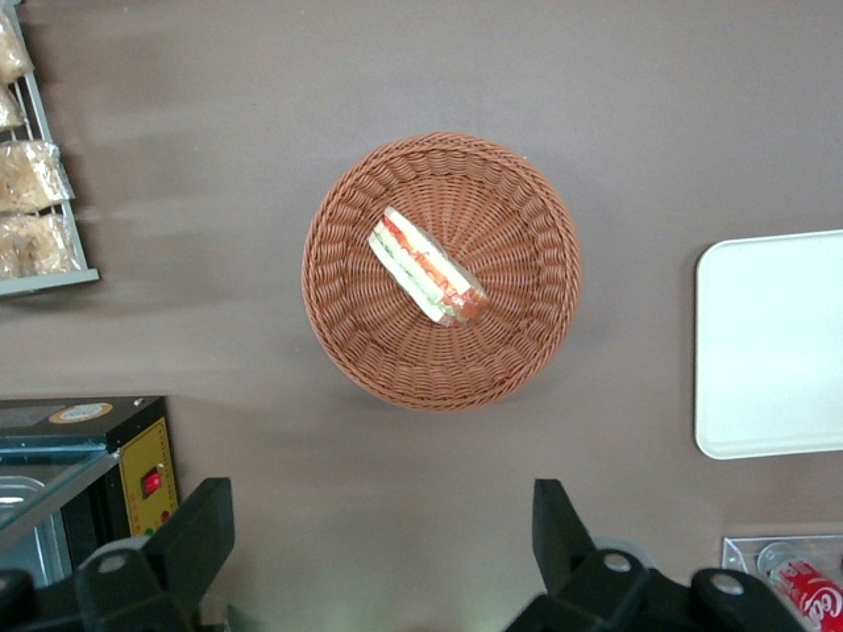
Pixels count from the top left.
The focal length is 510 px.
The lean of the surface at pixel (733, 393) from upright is 90°.
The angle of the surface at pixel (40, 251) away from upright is 79°.
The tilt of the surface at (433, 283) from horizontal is 40°.
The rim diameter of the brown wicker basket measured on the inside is 27.3 centimeters.
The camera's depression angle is 79°.
